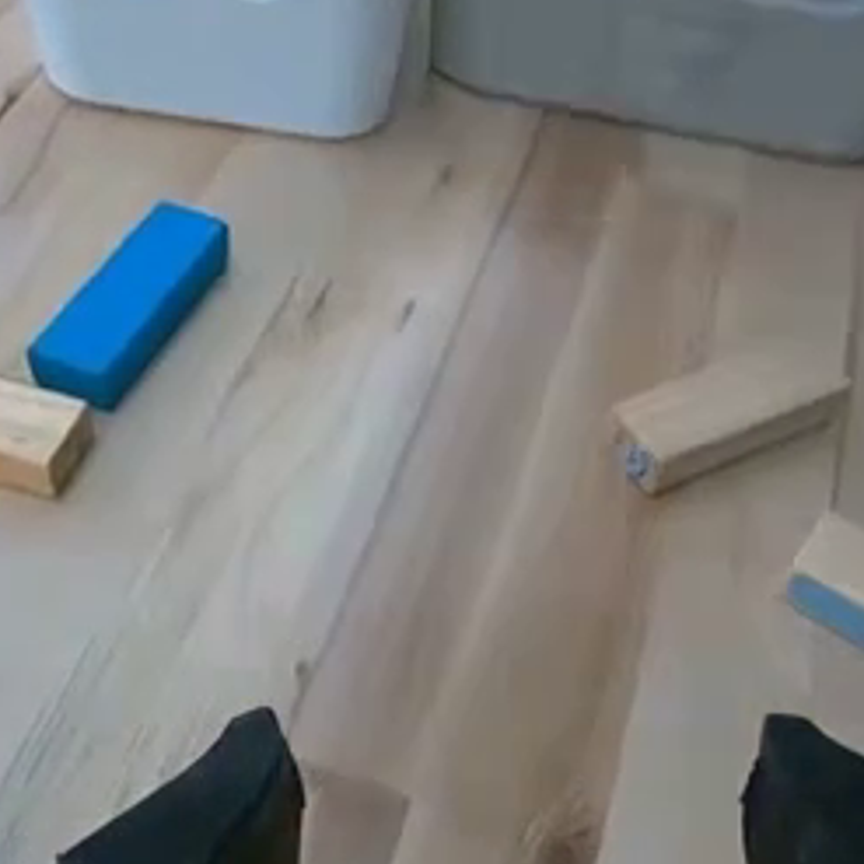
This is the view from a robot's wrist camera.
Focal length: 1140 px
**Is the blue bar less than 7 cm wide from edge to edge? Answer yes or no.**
Yes.

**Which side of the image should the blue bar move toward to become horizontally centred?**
right

